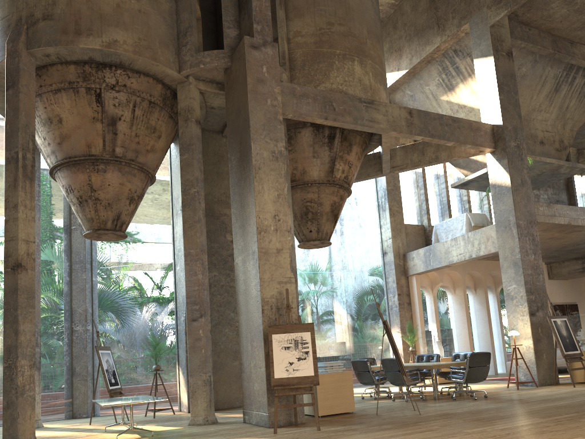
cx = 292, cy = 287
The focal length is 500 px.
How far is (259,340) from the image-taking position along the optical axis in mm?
7946

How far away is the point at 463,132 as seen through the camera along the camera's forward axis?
11.8 m

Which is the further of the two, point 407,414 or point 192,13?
point 192,13

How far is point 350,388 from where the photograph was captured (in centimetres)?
880

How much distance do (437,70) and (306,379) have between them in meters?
11.6

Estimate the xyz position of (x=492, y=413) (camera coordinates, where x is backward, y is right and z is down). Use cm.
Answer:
(-749, 299, 188)

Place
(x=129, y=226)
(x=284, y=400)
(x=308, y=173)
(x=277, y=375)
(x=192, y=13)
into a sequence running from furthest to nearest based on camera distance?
1. (x=129, y=226)
2. (x=308, y=173)
3. (x=192, y=13)
4. (x=284, y=400)
5. (x=277, y=375)

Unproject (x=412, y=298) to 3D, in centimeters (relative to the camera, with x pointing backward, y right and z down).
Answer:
(-1575, 377, 35)

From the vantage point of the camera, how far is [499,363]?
5482 cm

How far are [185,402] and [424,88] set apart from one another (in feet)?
38.3

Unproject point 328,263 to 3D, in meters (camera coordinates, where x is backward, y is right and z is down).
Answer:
(-54.27, 3.86, -2.55)

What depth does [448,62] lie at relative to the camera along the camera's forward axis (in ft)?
47.4

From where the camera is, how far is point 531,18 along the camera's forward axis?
1314cm

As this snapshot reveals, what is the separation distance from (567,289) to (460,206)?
124 feet

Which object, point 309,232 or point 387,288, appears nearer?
point 309,232

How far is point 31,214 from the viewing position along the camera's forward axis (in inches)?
314

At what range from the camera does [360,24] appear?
36.3 feet

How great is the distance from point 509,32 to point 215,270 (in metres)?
9.55

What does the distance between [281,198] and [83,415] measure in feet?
23.4

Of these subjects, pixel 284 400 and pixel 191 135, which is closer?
pixel 284 400

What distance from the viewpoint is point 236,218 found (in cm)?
884

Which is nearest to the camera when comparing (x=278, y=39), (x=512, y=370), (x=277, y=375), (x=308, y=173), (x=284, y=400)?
(x=277, y=375)

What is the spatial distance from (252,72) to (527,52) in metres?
9.83
